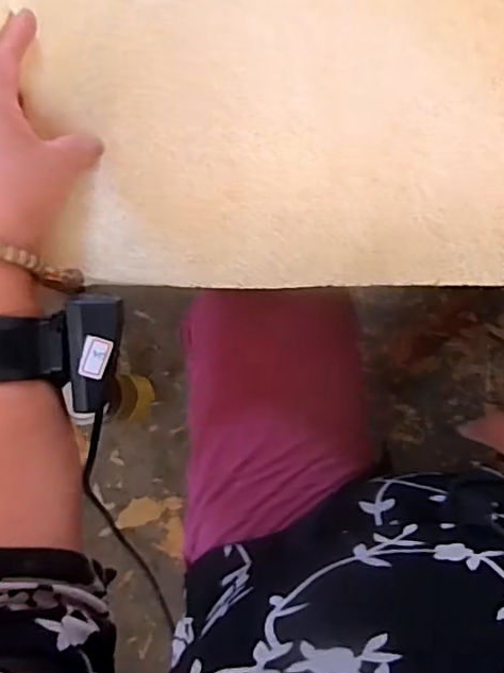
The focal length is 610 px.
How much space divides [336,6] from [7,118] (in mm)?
224

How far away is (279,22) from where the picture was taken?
43.1 centimetres

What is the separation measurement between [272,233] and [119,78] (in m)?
0.154

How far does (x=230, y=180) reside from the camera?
16.36 inches

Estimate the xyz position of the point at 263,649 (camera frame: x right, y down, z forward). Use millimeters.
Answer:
(7, 140, 271)

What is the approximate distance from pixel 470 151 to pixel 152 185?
0.212 meters

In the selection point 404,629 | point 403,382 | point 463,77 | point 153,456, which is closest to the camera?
point 404,629

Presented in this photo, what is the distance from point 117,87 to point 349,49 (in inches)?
6.32

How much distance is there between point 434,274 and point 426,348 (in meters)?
0.462

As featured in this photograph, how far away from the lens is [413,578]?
308 millimetres

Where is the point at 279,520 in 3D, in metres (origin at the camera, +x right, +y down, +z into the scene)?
(0.024, 0.140, 0.460)

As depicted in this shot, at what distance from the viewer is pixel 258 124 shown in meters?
0.424

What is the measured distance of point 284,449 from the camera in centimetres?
47.4

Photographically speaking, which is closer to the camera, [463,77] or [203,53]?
[463,77]

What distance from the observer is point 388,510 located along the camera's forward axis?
40.7 cm

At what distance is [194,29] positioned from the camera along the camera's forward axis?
44.2 cm

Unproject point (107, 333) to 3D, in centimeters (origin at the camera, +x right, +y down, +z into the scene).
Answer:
(-8.3, -0.1, 38.0)

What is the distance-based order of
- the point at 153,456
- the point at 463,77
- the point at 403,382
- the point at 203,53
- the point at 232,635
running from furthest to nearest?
the point at 153,456, the point at 403,382, the point at 203,53, the point at 463,77, the point at 232,635

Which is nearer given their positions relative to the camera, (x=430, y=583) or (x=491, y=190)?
(x=430, y=583)

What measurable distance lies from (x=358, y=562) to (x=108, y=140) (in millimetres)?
327

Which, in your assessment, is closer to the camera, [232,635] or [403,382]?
[232,635]

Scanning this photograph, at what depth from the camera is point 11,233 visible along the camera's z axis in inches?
14.14

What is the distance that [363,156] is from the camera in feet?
1.310
